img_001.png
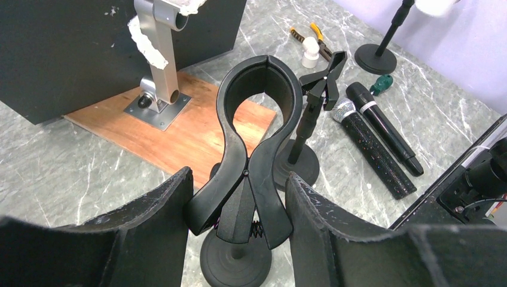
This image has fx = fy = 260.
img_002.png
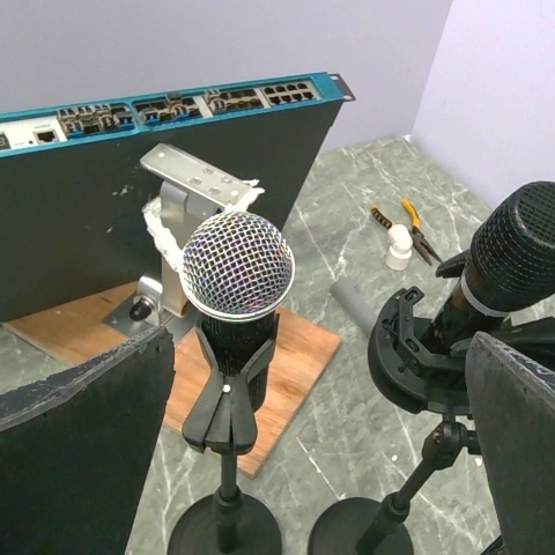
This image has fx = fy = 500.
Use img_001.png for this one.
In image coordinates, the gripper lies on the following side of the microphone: left.
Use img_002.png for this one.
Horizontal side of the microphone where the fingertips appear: left
